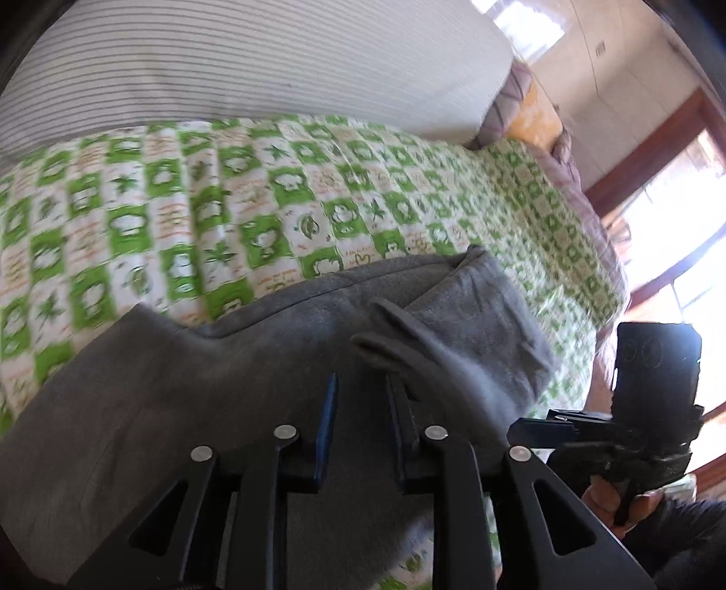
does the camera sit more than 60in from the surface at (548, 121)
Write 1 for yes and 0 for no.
0

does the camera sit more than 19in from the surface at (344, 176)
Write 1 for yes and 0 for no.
0

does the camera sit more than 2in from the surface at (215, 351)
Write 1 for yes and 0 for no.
1

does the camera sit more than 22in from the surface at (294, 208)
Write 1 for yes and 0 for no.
0

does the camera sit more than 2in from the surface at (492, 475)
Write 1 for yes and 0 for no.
1

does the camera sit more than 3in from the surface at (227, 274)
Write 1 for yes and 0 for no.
1

